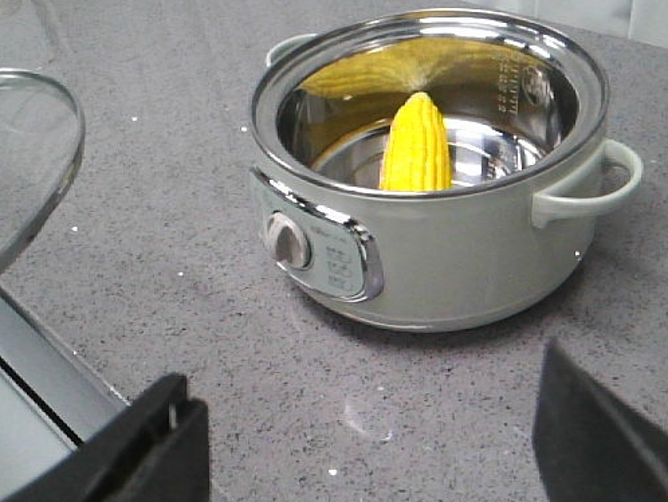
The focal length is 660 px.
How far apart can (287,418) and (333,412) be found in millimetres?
29

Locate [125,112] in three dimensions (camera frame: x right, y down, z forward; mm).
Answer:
(-230, -154, 737)

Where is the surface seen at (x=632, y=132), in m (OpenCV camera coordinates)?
(0.274, -0.109, 0.601)

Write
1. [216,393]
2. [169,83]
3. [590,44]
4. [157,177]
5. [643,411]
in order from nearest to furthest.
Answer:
[643,411], [216,393], [157,177], [590,44], [169,83]

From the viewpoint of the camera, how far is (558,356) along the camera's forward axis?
106 millimetres

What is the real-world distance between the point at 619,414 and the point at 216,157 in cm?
59.3

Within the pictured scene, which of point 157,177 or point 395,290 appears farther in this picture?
point 157,177

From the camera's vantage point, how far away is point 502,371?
430 millimetres

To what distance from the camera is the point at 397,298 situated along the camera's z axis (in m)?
0.41

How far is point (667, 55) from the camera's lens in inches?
27.17

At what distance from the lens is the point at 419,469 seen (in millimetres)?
389

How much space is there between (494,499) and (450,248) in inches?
5.56

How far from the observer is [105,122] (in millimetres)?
725

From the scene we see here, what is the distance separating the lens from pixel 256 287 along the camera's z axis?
0.51 m

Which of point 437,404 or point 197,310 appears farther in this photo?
point 197,310

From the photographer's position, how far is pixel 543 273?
1.361ft

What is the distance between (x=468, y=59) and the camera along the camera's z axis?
0.52 m

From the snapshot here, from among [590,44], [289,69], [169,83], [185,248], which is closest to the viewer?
[289,69]

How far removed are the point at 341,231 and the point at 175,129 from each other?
0.38m

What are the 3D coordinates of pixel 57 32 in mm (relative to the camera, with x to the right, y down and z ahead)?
(-381, -300, 921)

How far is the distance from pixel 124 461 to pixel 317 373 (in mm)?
366

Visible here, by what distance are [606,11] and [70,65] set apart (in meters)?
0.65

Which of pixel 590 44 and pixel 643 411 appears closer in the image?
pixel 643 411
